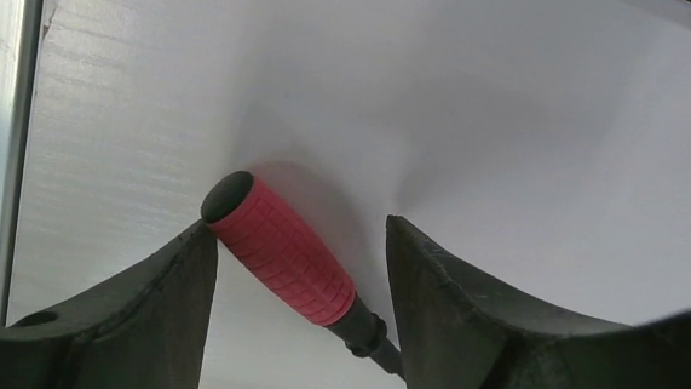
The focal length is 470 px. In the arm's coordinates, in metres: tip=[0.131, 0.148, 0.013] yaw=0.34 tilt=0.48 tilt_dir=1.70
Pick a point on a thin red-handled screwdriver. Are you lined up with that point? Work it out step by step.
Thin red-handled screwdriver: at (268, 236)
Going straight down, the gripper lands at: (300, 230)
Gap right in the picture ≈ -0.010 m
Gap up in the picture ≈ 0.007 m
Picture right, in the arm's axes = (cos(yaw), sin(yaw)) = (cos(0.34), sin(0.34)) = (0.943, 0.333)
Picture up, in the arm's axes = (-sin(yaw), cos(yaw)) = (-0.333, 0.943)
Move = gap right × picture right + gap up × picture up = -0.010 × (0.943, 0.333) + 0.007 × (-0.333, 0.943) = (-0.012, 0.003) m
Goal = tip + move = (0.131, 0.148) + (-0.012, 0.003) = (0.119, 0.151) m
Distance to move = √((-0.012)² + 0.003²) = 0.012 m
Lined up (within 0.02 m)? 0.012 < 0.02, so yes
